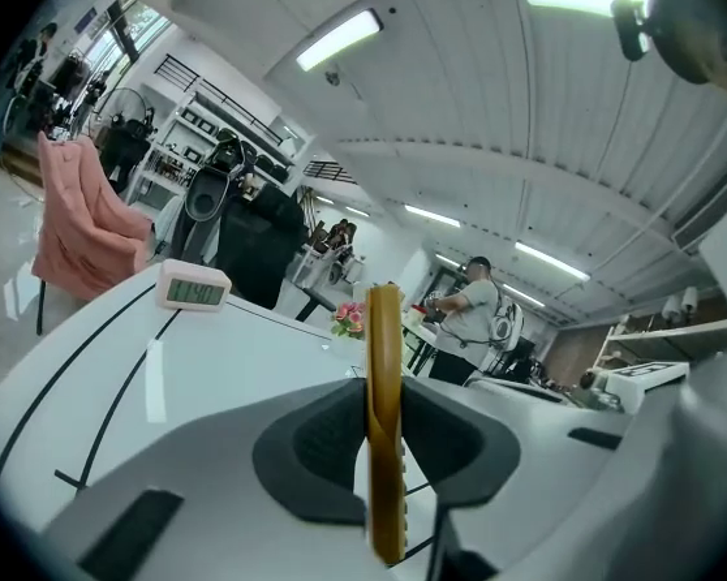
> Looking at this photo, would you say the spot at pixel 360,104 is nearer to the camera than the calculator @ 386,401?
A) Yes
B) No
B) No
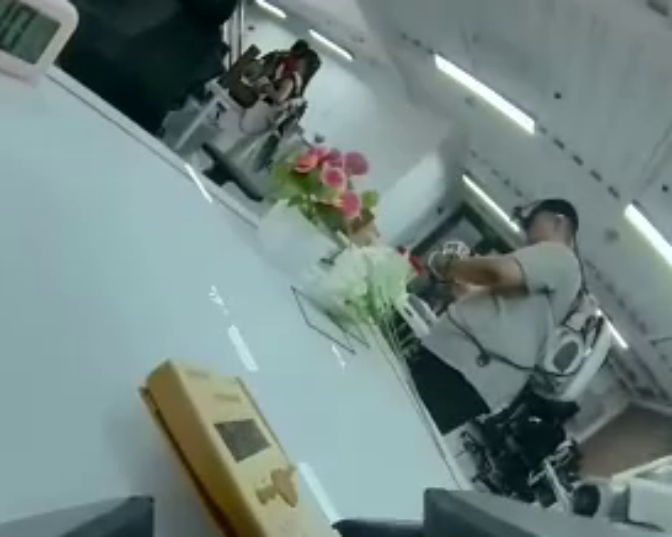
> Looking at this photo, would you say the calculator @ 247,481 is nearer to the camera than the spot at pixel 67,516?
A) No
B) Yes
A) No
